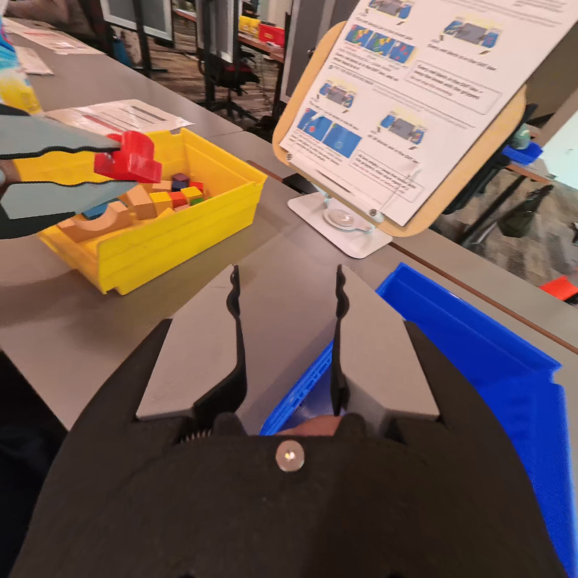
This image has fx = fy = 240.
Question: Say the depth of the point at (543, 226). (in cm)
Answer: 300.6 cm

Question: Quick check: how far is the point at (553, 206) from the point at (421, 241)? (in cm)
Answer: 483.5 cm

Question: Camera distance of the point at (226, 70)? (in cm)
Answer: 238.8 cm

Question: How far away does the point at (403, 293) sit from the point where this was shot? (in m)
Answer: 0.360 m

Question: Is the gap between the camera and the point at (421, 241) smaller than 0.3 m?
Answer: no

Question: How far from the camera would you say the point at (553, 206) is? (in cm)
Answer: 361.3 cm

